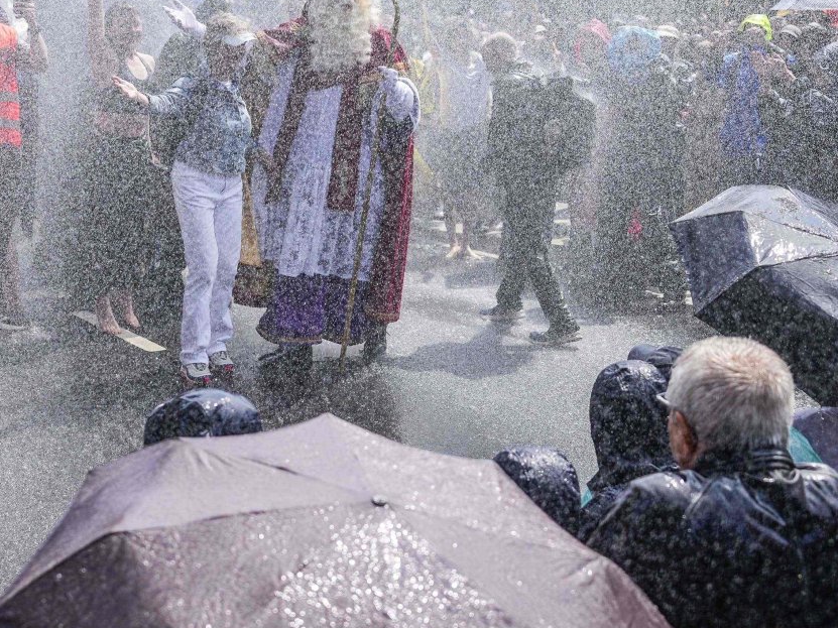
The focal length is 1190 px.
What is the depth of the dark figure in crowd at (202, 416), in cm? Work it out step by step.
Edges: (144, 427), (258, 413)
Actual size ≈ 29.7 cm
Apparent size = √((258 − 144)² + (427 − 413)²) = 115 px
Distance = focal length × actual size / apparent size = 1190 × 29.7 / 115 = 307.3 cm
